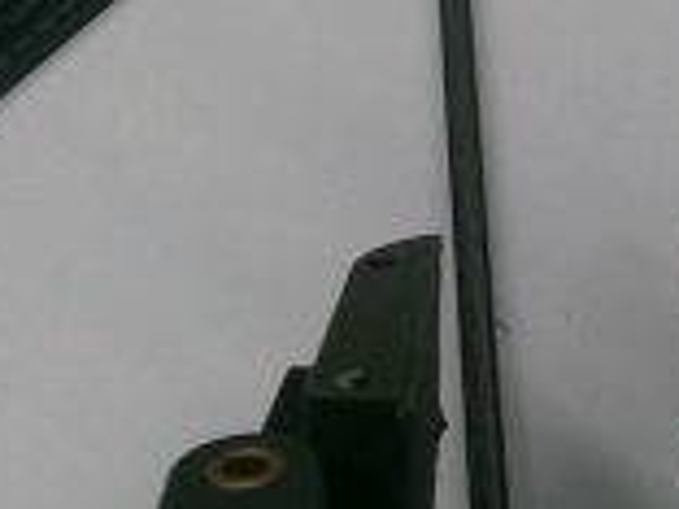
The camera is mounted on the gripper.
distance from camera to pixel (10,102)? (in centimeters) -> About 17.6 centimeters
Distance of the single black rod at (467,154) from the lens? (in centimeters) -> About 15.1 centimeters
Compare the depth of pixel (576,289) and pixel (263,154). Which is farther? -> Pixel (263,154)
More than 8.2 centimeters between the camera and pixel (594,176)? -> Yes
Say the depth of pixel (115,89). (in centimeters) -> About 17.3 centimeters
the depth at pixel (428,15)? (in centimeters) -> About 16.7 centimeters
